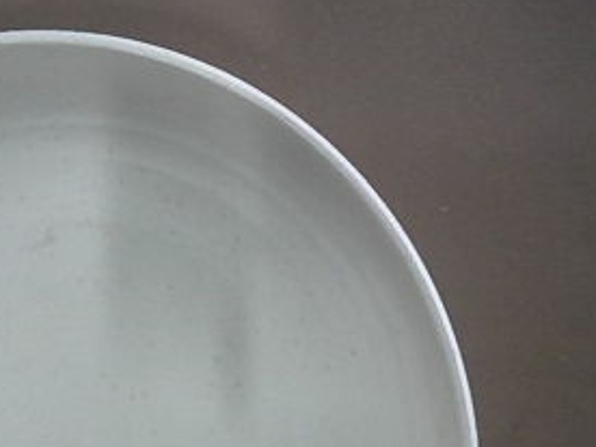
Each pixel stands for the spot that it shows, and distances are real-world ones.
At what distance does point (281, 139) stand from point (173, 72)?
3.0 cm

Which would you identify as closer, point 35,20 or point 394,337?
point 394,337

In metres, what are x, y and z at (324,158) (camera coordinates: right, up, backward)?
(0.006, 0.015, -0.236)

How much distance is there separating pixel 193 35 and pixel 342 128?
0.046 meters

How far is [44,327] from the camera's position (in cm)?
26.1

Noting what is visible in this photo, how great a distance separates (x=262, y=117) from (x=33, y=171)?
0.063 m

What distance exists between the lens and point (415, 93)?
24.9 cm

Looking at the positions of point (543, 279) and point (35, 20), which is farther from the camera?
point (35, 20)

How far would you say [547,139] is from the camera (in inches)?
9.55

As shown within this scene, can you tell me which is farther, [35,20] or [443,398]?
[35,20]

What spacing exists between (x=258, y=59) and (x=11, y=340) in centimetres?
9.6

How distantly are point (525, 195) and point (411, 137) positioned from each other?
0.105ft

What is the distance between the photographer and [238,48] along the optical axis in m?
0.257

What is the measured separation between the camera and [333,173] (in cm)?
23.6

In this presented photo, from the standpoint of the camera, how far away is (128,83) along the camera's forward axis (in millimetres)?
242

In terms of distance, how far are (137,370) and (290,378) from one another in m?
0.039

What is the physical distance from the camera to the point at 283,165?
0.790ft

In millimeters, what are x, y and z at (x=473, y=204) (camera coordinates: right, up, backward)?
(44, 5, -247)

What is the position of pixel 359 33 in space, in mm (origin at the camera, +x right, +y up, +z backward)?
(16, 48, -251)

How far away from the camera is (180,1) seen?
0.850 ft

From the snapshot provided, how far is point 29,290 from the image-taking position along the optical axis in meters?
0.261
